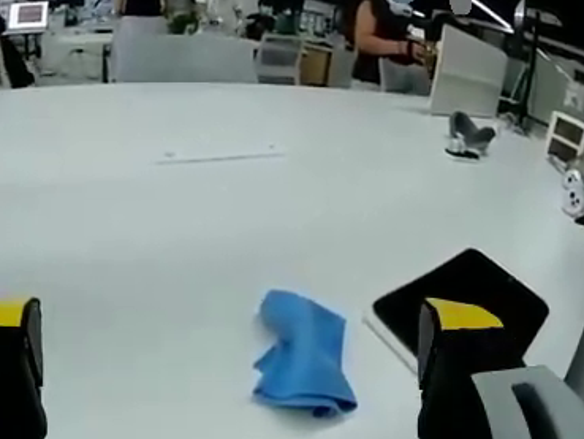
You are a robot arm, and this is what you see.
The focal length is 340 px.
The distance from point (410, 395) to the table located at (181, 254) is 266 millimetres.
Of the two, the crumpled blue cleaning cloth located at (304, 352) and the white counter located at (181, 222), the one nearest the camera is the crumpled blue cleaning cloth.
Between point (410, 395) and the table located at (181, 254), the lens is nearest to point (410, 395).
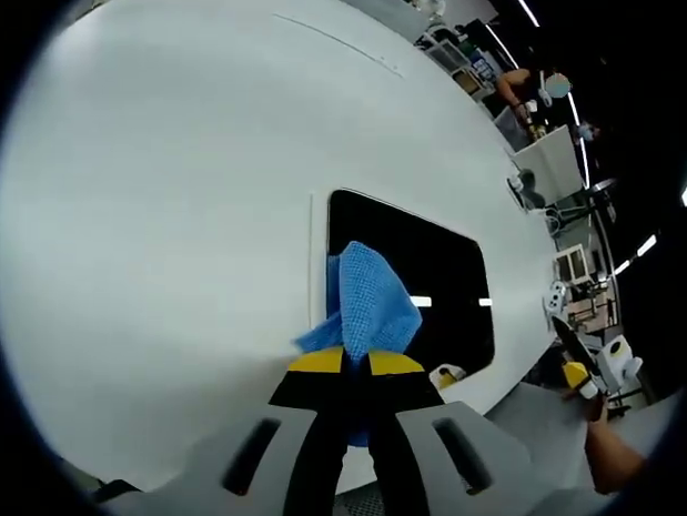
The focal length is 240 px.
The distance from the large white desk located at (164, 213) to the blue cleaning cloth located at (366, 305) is 129 millimetres.
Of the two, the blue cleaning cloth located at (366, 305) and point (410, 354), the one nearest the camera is the blue cleaning cloth located at (366, 305).
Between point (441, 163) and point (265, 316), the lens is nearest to point (265, 316).
